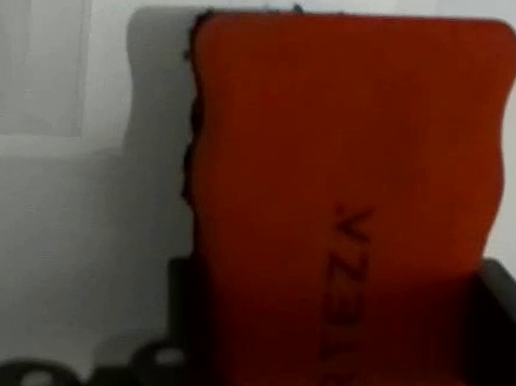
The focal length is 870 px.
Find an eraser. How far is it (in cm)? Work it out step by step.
Location: (354, 131)
Endpoints: (193, 251), (479, 263)
Span in pixels = sqrt((479 - 193)**2 + (263 - 251)**2) = 286 px
Real span ~ 5.1 cm
Distance = focal length * real span / span in pixels = 870 * 5.1 / 286 = 15.5 cm
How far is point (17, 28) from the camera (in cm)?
14.8
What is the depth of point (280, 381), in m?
0.156
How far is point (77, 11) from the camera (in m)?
0.152
